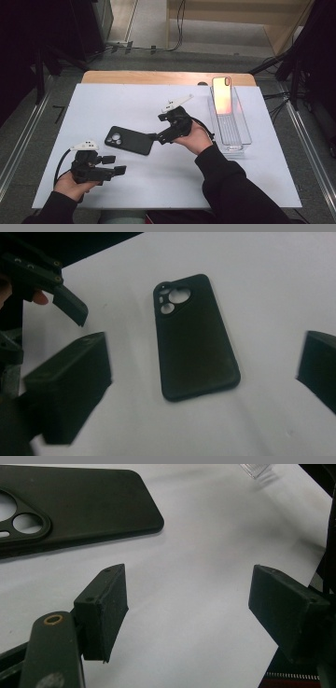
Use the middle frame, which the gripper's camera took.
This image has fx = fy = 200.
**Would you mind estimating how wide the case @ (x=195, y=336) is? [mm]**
76 millimetres

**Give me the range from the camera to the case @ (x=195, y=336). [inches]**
8.8 inches

